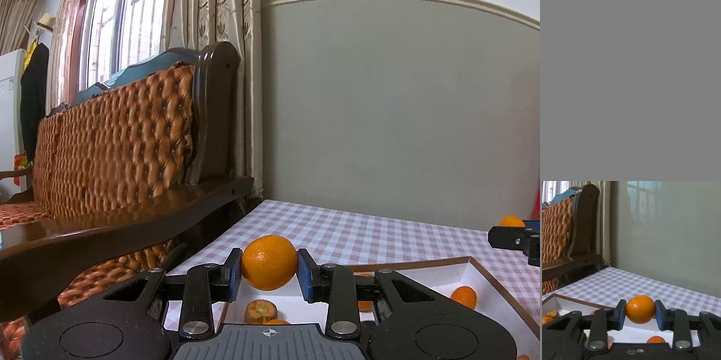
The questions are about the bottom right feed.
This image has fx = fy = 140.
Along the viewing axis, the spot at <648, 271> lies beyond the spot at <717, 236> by 0.212 m.
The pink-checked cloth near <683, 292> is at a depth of 0.460 m.
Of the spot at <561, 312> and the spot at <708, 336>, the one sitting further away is the spot at <561, 312>.
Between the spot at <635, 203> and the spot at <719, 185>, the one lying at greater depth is the spot at <635, 203>.
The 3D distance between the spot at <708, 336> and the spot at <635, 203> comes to 0.600 m.
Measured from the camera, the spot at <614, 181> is 0.605 m away.
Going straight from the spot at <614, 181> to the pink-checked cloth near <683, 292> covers 0.585 m.
